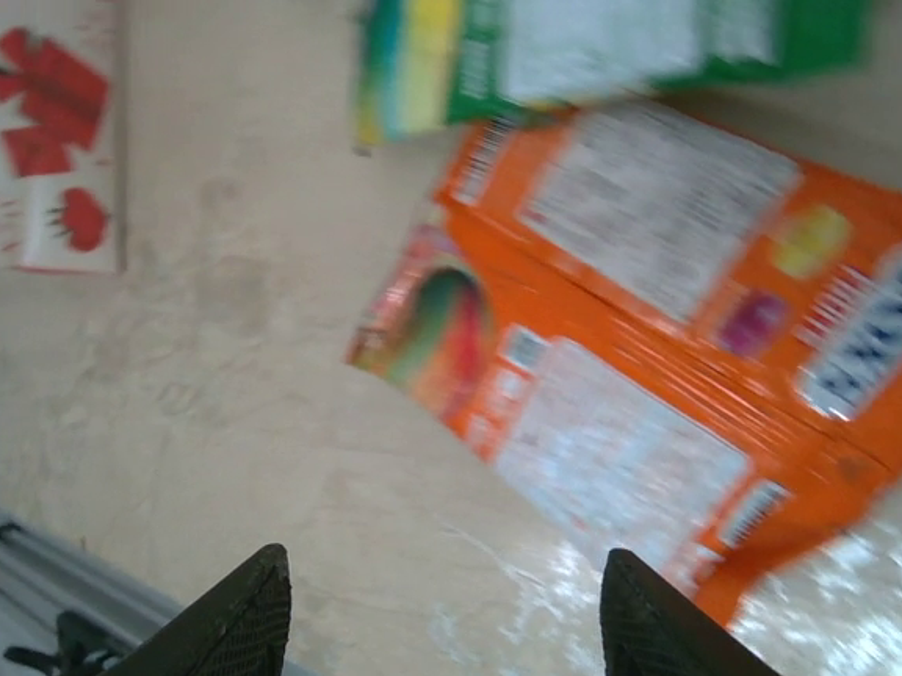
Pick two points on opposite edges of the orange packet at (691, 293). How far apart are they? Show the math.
Physical span ≈ 12.3 cm
Edges: (573, 543), (762, 146)
Span in pixels = sqrt((762 - 573)^2 + (543 - 146)^2) = 440 px
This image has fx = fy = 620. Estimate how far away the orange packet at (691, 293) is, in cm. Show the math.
Distance from the camera = focal length * physical span / span in pixels = 620 * 12.3 / 440 = 17.3 cm
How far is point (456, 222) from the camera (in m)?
0.21
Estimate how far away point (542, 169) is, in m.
0.18
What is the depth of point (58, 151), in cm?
34.2
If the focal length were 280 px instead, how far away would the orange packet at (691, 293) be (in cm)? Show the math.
Distance from the camera = focal length * physical span / span in pixels = 280 * 12.3 / 440 = 7.8 cm
